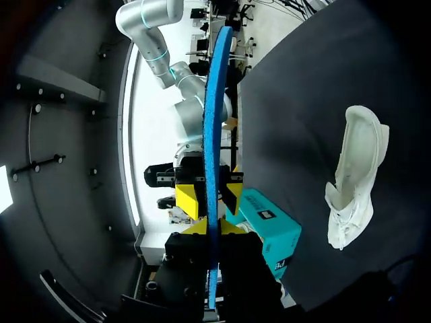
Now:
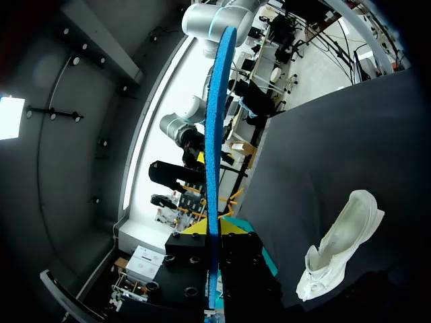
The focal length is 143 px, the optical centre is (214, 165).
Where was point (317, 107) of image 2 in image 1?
[280, 52]
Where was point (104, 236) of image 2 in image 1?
[129, 258]
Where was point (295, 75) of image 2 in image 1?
[251, 38]
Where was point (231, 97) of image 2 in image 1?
[198, 80]
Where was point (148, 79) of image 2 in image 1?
[112, 94]
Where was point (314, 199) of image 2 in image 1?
[310, 140]
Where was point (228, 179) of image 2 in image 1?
[224, 158]
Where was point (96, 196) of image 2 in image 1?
[107, 224]
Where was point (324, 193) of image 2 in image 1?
[318, 130]
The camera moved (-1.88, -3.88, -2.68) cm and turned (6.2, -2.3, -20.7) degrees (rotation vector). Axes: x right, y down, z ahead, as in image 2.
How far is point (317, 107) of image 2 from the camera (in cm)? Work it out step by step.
Same point in image 1: (280, 52)
Lens distortion: too large to triangulate
Estimated depth ~ 43.9 cm
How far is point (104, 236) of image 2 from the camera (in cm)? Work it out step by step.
Same point in image 1: (129, 258)
Lens distortion: too large to triangulate
Estimated depth ~ 246.5 cm
